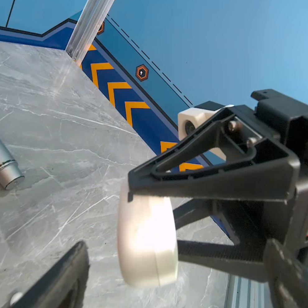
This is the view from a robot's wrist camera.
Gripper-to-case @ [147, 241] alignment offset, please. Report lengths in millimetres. left 12mm / up 6mm
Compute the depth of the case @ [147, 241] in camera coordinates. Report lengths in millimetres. 92mm
